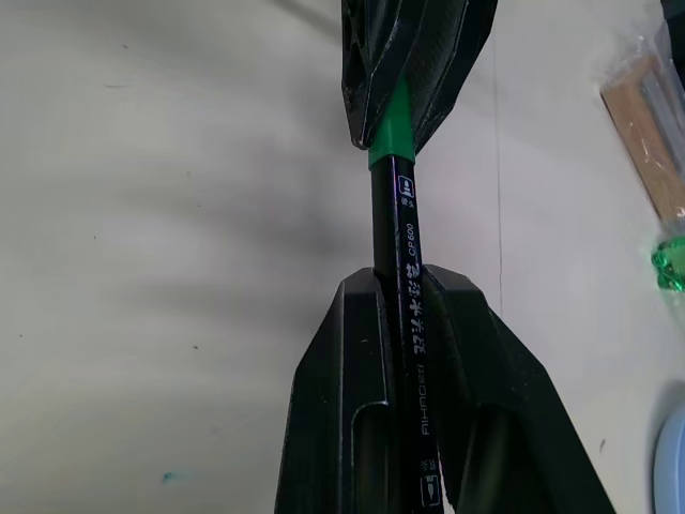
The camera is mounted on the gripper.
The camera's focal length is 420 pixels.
What is the distance between the camera and the marker at (397, 230), in mm? Just the number.

91

Give the 3D distance separating the spot at (106, 86) and the marker at (397, 230). (Unit: mm) Just the number.

143

At what distance from the camera does the spot at (588, 114) appear, in mm? Just the number.

422

Is the spot at (497, 253) more remote from the camera than the spot at (437, 271)?

yes

What distance separates the spot at (648, 95) from the spot at (497, 253), in mm? Just the number.

296

Between the spot at (648, 95) and the spot at (232, 242), what's closest to the camera?

spot at (232, 242)

Need the farther of the spot at (106, 86) and the spot at (420, 36) from the camera.

spot at (106, 86)

